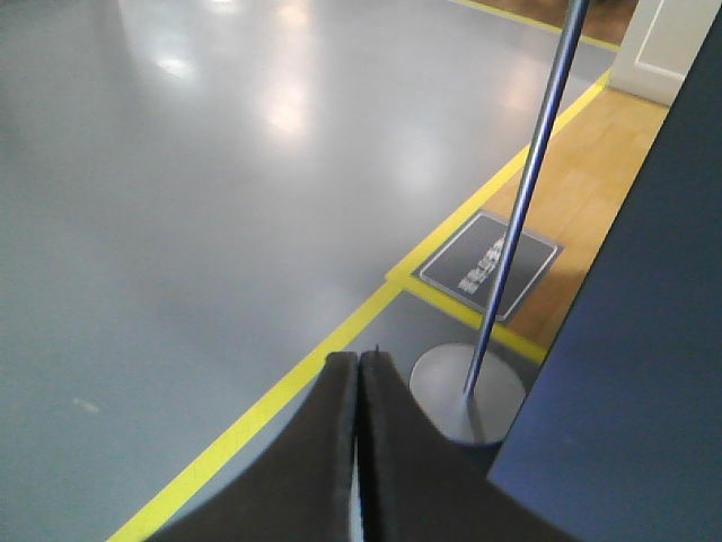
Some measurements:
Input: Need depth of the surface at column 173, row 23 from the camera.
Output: 9.6 feet
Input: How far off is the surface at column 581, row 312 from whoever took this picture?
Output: 1.8 feet
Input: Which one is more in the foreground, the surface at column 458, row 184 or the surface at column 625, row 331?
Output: The surface at column 625, row 331
